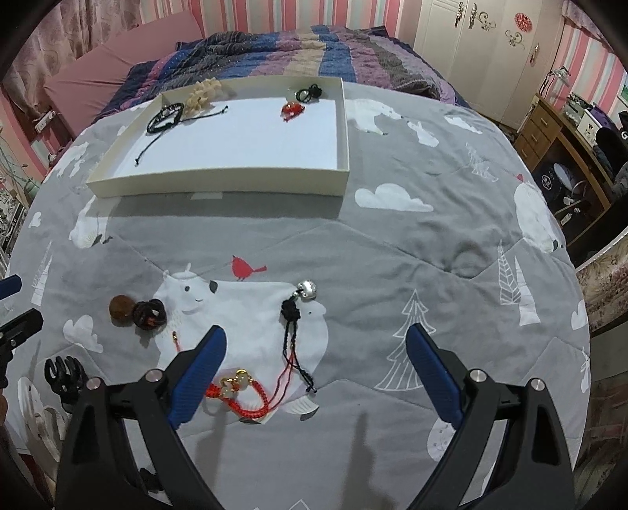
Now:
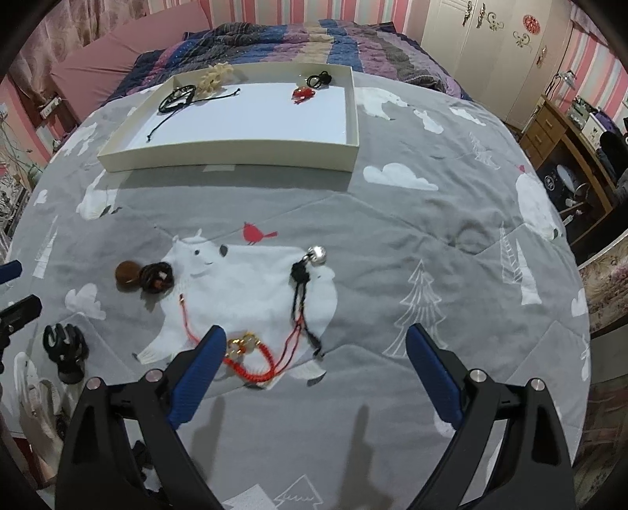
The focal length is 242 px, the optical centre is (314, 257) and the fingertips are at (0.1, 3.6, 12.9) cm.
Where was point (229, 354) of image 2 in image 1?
[224, 393]
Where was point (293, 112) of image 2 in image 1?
[281, 132]
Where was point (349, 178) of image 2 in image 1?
[340, 203]
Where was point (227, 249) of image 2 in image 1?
[216, 285]
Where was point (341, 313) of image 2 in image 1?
[333, 349]
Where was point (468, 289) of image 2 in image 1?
[464, 316]
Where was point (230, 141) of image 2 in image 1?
[216, 169]
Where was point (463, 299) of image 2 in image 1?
[458, 327]
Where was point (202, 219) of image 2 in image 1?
[191, 251]
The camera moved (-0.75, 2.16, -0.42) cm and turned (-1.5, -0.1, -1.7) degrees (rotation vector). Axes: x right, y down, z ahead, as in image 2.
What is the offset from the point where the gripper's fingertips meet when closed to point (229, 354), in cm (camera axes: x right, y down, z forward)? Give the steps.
Match in image 1: (224, 393)
Lens distortion: too large to triangulate
Estimated depth ~ 15.1 cm
Right of the camera ~ -5.9 cm
Down from the camera ~ 6.7 cm
Offset = (right, down, depth) - fingertips = (-5.9, 6.7, 15.1) - (0.1, 3.6, 12.9) = (-6.0, 3.1, 2.2) cm
Would the fingertips close on that exact spot? no
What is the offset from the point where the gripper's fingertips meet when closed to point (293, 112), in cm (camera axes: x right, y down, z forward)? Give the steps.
Match in image 1: (281, 132)
Lens distortion: too large to triangulate
Estimated depth ~ 27.3 cm
Right of the camera ~ -2.8 cm
Down from the camera ~ -18.9 cm
Offset = (right, down, depth) - fingertips = (-2.8, -18.9, 27.3) - (0.1, 3.6, 12.9) = (-2.9, -22.5, 14.4) cm
Would the fingertips close on that exact spot? no
